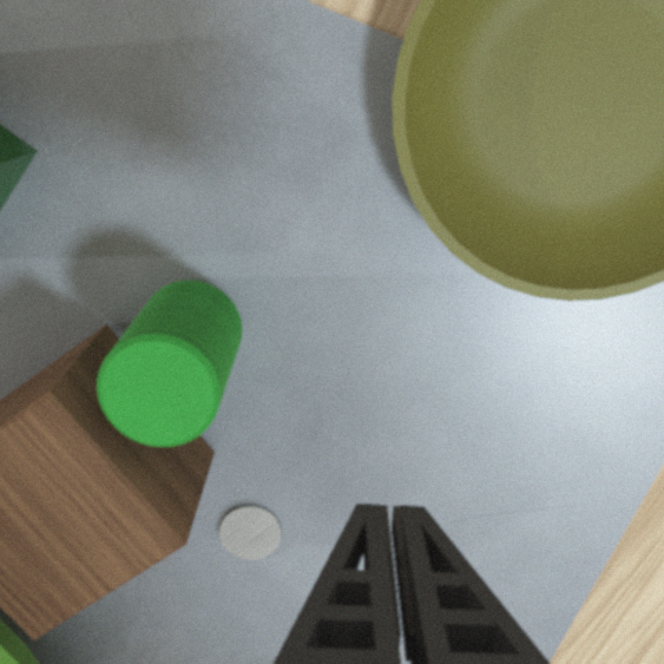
Please tell me if, in the camera image, the end effector must shift up or down to be aimed at the coin.
Options: up | down
down

Before grasping the bowl at pixel (594, 133), what lateral and vertical alignment move is needed?
Options: right by 0.057 m, up by 0.043 m | left by 0.057 m, down by 0.043 m | left by 0.057 m, up by 0.043 m | right by 0.057 m, down by 0.043 m
right by 0.057 m, up by 0.043 m

Report the distance the coin lies ahead of the fingertips along the gripper's heading.
Options: 0.034 m | 0.060 m | 0.108 m
0.108 m

how far to pixel (599, 139) from gripper tips in each direction
Options: left by 0.058 m, up by 0.041 m, forward by 0.107 m | right by 0.058 m, down by 0.041 m, forward by 0.107 m | right by 0.058 m, up by 0.041 m, forward by 0.107 m | left by 0.058 m, down by 0.041 m, forward by 0.107 m
right by 0.058 m, up by 0.041 m, forward by 0.107 m

